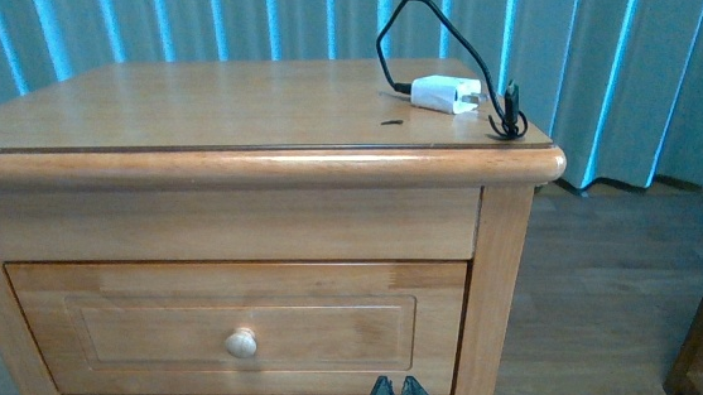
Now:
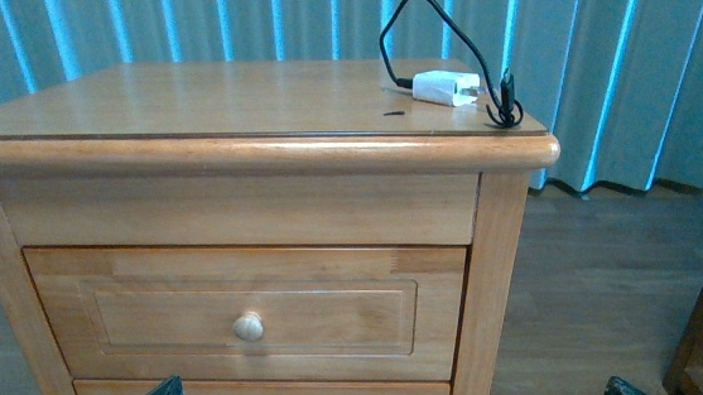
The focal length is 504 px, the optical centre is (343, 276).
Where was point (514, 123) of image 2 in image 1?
[518, 134]
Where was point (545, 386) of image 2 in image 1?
[545, 391]
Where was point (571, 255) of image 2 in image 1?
[570, 255]
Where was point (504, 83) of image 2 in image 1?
[508, 95]
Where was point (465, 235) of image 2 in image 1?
[466, 249]
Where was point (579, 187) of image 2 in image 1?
[579, 184]
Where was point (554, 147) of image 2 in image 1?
[560, 160]
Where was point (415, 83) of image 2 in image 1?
[414, 89]
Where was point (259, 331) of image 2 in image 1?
[252, 347]
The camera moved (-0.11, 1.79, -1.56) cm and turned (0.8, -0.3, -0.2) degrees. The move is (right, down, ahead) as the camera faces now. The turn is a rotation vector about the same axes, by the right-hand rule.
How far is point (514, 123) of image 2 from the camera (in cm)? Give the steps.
Match in image 1: (518, 134)
Lens distortion: small
Corrected for the turn = (518, 134) rotated by (-0.8, 0.3, 0.2) degrees = (521, 142)
Shift in y = 142 - 123 = 19 px
Pixels from centre = 142 - 276 = -134 px
Depth = (focal length * move down - pixels from centre * move ahead) / shift = (504 * 1.79 - (-134) * (-1.56)) / 19 = (902.16 - 209.04) / 19 = 693.12 / 19 = 36.5 cm
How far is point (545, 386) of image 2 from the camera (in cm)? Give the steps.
Match in image 1: (545, 391)
Lens distortion: small
Corrected for the turn = (545, 391) rotated by (-0.8, 0.3, 0.2) degrees = (548, 399)
Shift in y = 399 - 386 = 13 px
Pixels from centre = 399 - 276 = 123 px
Depth = (focal length * move down - pixels from centre * move ahead) / shift = (504 * 1.79 - 123 * (-1.56)) / 13 = (902.16 - (-191.88)) / 13 = 1094.04 / 13 = 84.2 cm
